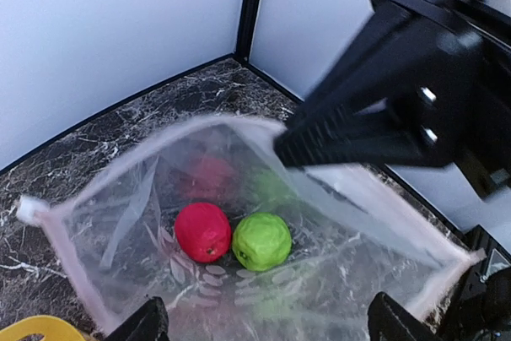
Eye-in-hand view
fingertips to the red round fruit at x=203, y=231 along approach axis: 9 in
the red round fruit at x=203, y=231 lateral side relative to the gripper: left
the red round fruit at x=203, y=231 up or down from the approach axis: down
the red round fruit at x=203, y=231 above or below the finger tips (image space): above
